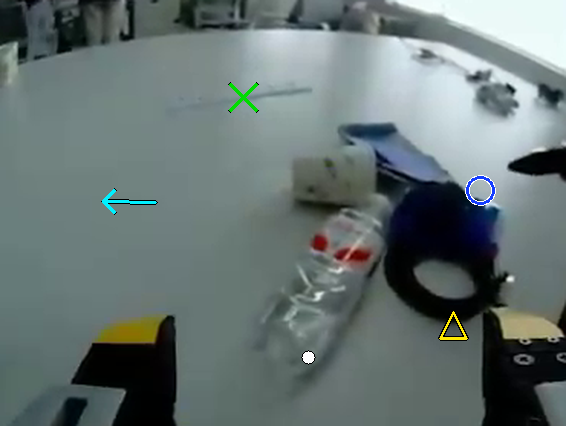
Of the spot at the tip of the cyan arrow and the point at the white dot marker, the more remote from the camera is the spot at the tip of the cyan arrow.
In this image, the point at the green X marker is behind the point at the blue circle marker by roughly 0.146 m.
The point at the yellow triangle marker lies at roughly 0.242 m from the camera.
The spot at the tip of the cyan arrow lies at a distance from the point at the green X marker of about 0.335 m.
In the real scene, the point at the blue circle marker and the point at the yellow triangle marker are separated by 0.256 m, point to point.
